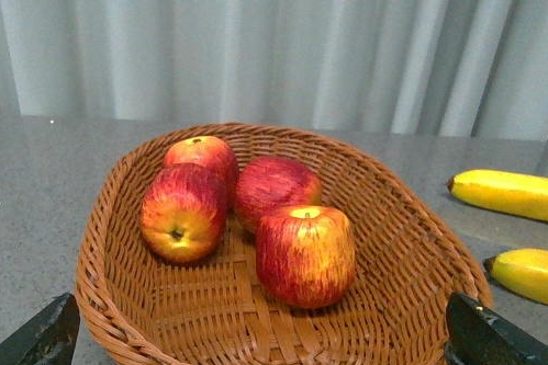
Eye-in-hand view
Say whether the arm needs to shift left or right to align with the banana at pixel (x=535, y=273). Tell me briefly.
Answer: From what I can see, right.
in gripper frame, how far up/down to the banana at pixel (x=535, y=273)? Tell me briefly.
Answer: Shift 134 millimeters down.
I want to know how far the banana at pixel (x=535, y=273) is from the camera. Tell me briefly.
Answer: 323 millimeters, roughly.
